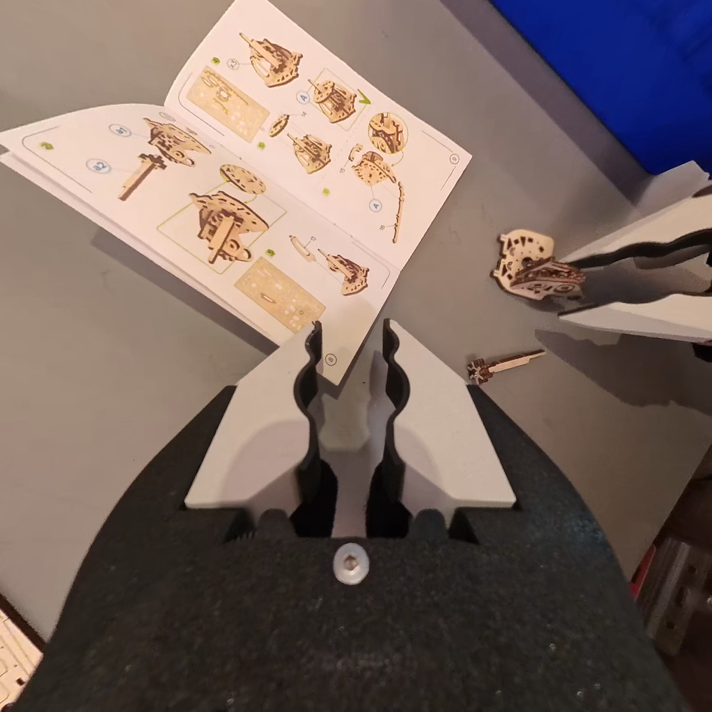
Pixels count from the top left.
Query: need distance the point at (277, 57) to the point at (247, 407)
A: 0.620 meters B: 0.214 meters C: 0.364 meters D: 1.055 meters
Result: B
Query: Between the point at (308, 546) and the point at (247, 407), which is at greater depth?
A: the point at (308, 546) B: the point at (247, 407)
Result: B
Query: Using depth, how far is the point at (308, 546) from the point at (370, 215)?
A: 0.113 meters B: 0.070 meters C: 0.183 meters D: 0.044 meters
Result: C
Query: Can you tell how far the point at (473, 58) is from the camera?
A: 0.319 meters B: 0.129 meters C: 0.082 meters D: 0.203 meters
Result: D
Query: Estimate how far the point at (473, 58) lies from the point at (23, 191) in the physical scene.
A: 2.144 meters B: 0.283 meters C: 0.556 meters D: 1.092 meters
Result: B
Query: Along the viewing direction, how far away is the point at (370, 215)?
A: 0.187 meters B: 0.088 meters
Result: A
Query: Tell me how far into the scene the point at (84, 244) sits, measured from the camera.
A: 0.042 meters B: 0.103 meters C: 0.066 meters D: 0.162 meters
Result: D
Query: Estimate the distance from the camera to the point at (277, 57).
A: 0.022 meters B: 0.089 meters C: 0.045 meters D: 0.178 meters
Result: D
